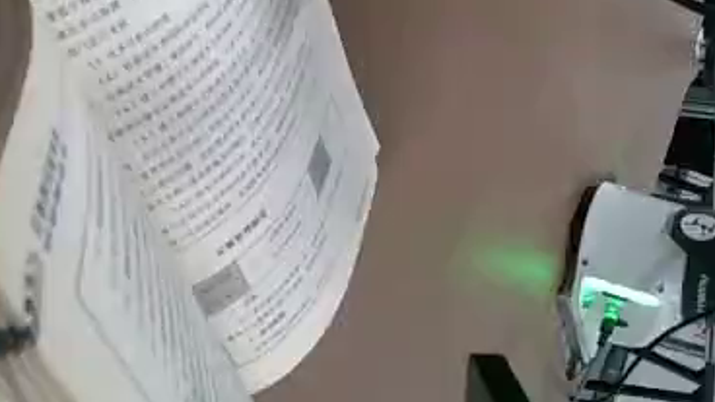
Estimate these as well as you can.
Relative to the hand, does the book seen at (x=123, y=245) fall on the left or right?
left

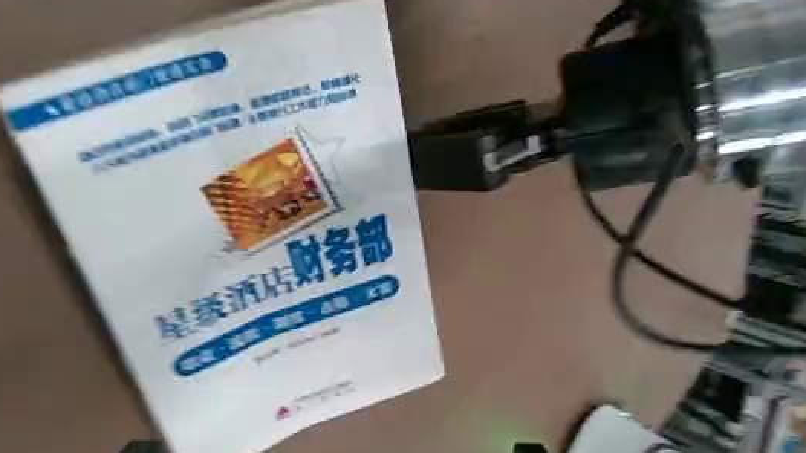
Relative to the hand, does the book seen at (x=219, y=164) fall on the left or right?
left

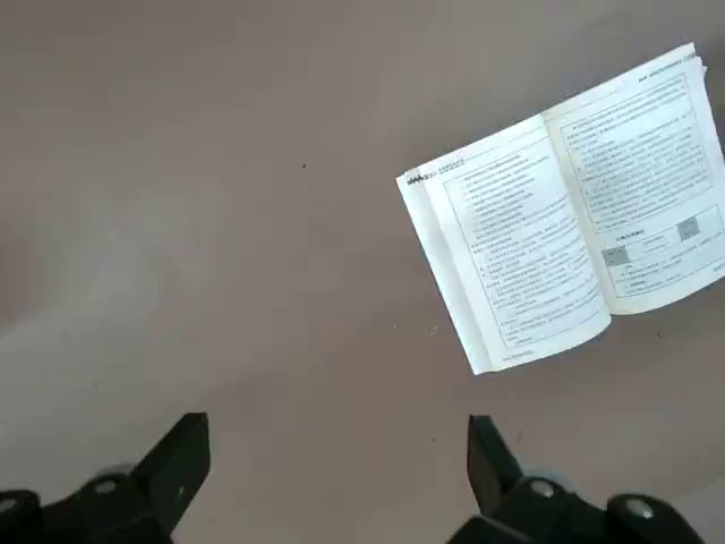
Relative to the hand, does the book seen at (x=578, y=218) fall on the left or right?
right

